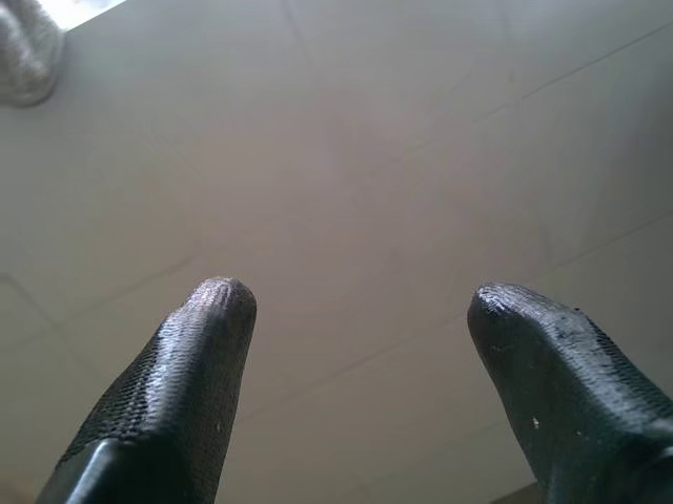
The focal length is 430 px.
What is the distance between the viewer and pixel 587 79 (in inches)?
18.19

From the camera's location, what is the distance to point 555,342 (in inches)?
2.71

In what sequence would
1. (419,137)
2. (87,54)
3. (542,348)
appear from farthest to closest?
(419,137) > (87,54) > (542,348)

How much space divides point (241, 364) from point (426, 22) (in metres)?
0.421

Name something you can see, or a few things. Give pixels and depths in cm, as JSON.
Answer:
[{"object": "wall", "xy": [401, 135], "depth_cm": 46.0}]

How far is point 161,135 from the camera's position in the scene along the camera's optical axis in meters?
0.427

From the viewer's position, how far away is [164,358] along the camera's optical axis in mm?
65

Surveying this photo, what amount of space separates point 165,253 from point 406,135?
0.298 metres

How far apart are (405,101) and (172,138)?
24.0 cm

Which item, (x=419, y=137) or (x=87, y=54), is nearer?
(x=87, y=54)

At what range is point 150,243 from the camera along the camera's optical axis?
18.69 inches

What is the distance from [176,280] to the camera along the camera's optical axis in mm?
498

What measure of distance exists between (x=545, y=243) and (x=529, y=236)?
26 millimetres

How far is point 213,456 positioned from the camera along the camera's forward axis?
0.069 meters

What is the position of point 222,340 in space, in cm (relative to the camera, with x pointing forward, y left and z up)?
(7.7, 2.1, -1.6)

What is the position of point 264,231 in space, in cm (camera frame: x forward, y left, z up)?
(48.6, 8.5, 2.3)

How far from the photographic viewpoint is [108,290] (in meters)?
0.495
